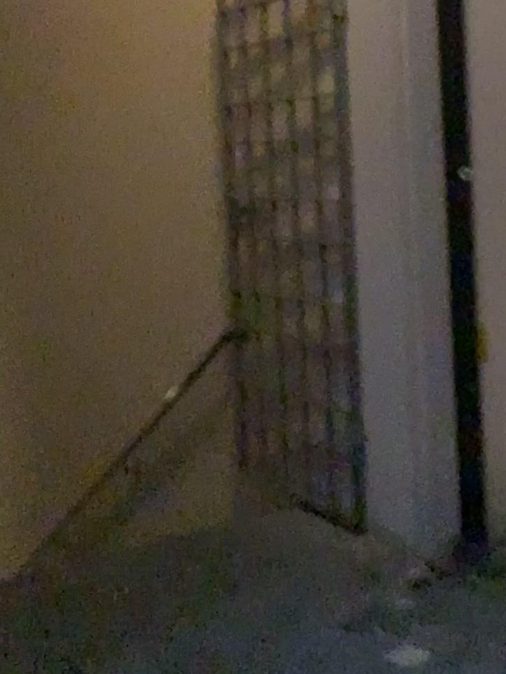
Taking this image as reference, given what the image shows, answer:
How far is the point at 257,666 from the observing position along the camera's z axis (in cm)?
301

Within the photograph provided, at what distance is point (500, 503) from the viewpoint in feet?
13.2

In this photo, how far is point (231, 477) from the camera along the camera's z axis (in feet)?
15.5

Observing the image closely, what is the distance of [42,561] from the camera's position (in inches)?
153

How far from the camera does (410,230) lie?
11.6 feet

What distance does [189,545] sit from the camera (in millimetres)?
3977

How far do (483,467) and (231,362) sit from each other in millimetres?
1265

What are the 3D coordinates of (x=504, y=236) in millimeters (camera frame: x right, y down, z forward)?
(879, -348, 3862)

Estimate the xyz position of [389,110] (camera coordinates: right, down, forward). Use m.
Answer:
(0.43, -0.72, 3.49)

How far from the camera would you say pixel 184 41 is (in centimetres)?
487

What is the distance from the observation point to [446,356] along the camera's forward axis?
3.58 meters

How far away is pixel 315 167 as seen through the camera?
3938 millimetres

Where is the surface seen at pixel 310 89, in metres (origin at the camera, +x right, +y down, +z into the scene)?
(0.20, -0.87, 3.90)
